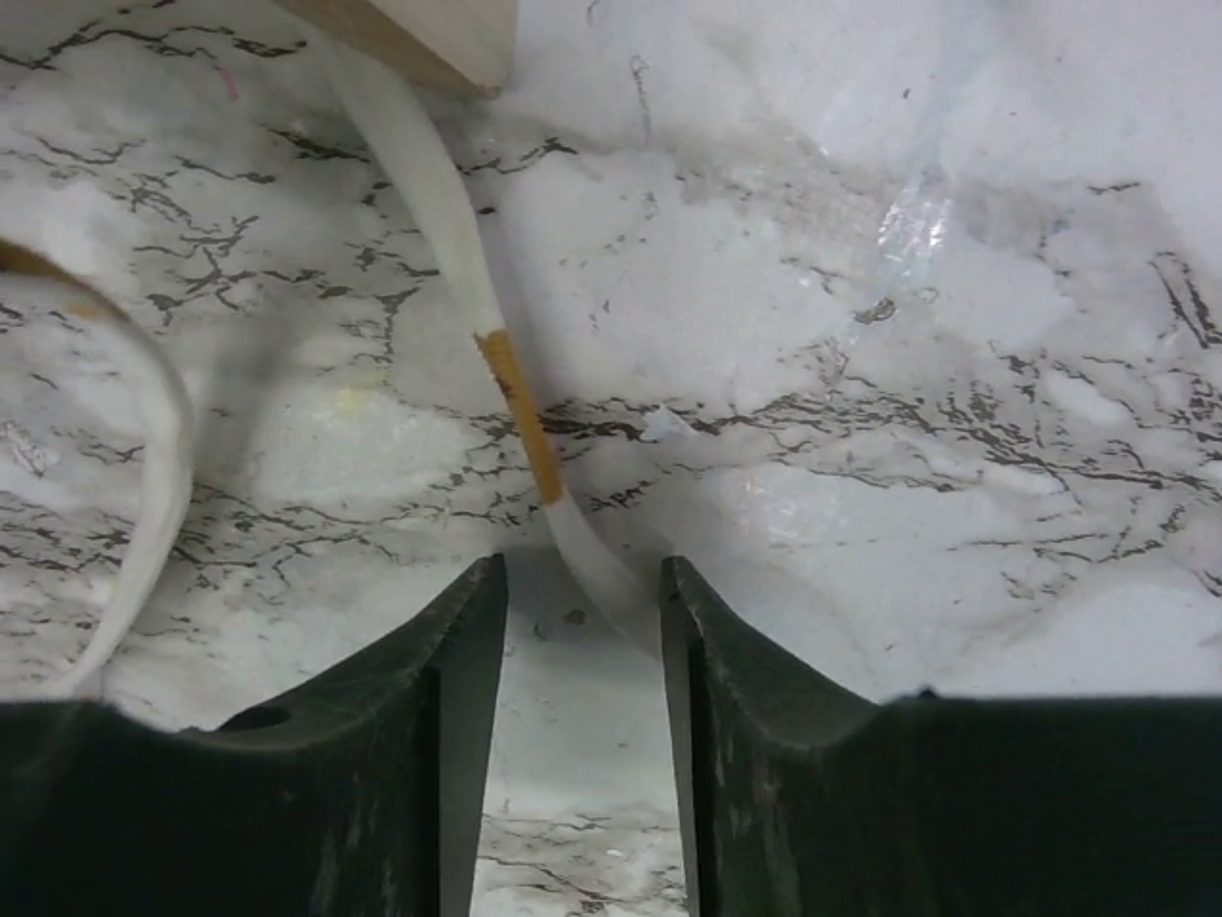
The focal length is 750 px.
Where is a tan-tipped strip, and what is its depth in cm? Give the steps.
Position in the image: (493, 344)
Edge pixels: (491, 335), (559, 499)
Span in pixels = √((559 - 491)² + (499 - 335)²) = 178 px
True span ≈ 3.4 cm
Depth = focal length · true span / span in pixels = 750 · 3.4 / 178 = 14.3 cm
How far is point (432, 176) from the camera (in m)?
0.127
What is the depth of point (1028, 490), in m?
0.145
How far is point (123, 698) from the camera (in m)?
0.163
